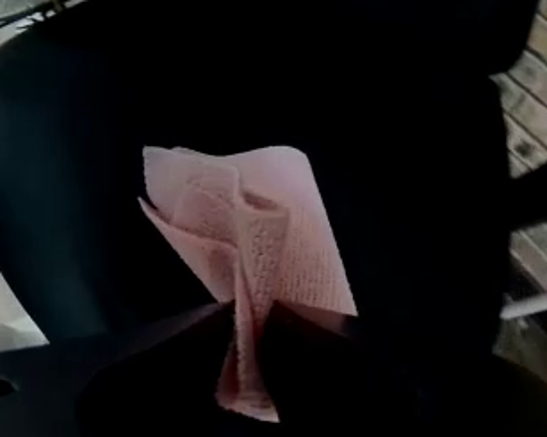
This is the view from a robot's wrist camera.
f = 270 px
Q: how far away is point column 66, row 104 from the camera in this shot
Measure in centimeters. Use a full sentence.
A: The z-distance from the camera to point column 66, row 104 is 17.9 cm.
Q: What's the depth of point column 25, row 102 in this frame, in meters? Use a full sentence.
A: Point column 25, row 102 lies at roughly 0.168 m from the camera.
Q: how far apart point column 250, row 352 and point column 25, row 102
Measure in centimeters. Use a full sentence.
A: The straight-line distance between point column 250, row 352 and point column 25, row 102 is 26.5 cm.
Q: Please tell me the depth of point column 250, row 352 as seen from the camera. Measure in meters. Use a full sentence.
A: In camera coordinates, point column 250, row 352 has a depth of 0.112 m.
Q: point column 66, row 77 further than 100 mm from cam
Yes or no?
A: yes
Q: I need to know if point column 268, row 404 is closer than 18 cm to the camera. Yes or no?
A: yes
